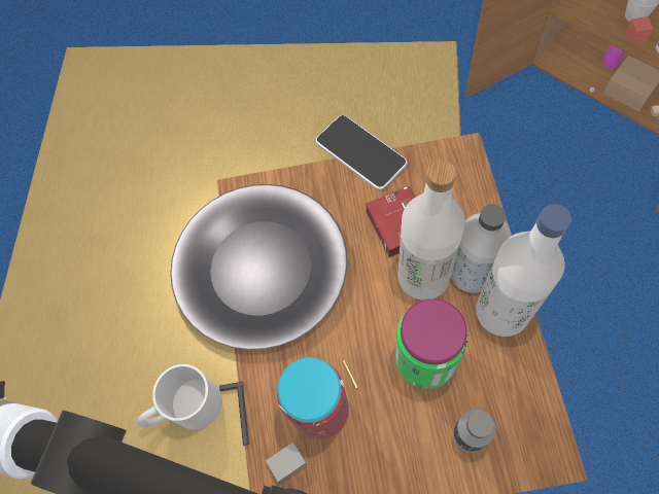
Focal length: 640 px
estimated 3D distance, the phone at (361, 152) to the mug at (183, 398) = 46.4 centimetres
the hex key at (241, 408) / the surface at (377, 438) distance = 19.0 centimetres
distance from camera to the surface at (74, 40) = 236.2 centimetres
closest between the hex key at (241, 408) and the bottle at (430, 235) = the bottle
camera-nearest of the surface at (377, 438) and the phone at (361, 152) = the surface at (377, 438)
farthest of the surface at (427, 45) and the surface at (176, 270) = the surface at (427, 45)
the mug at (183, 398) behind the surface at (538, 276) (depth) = 18.3 centimetres
